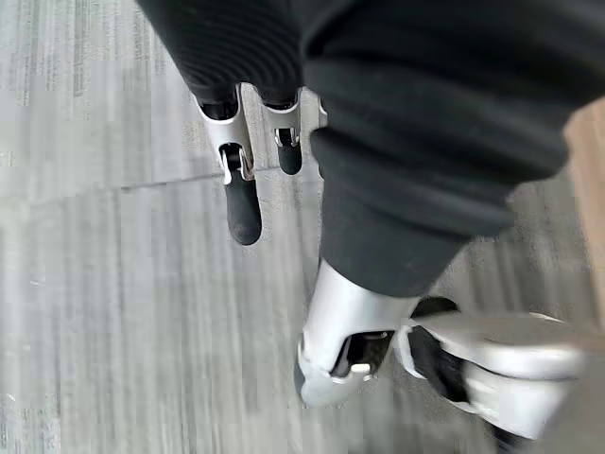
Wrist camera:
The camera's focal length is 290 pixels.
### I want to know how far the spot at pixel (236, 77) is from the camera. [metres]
Estimated at 0.096 metres.

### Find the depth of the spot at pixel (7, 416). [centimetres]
It's roughly 52.8 centimetres from the lens.

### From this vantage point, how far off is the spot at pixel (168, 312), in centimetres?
Roughly 53.8 centimetres from the viewpoint.

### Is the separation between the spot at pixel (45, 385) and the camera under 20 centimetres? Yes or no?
No

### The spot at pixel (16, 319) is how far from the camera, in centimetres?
Depth: 55.0 centimetres.

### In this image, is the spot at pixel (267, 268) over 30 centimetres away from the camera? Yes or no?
Yes

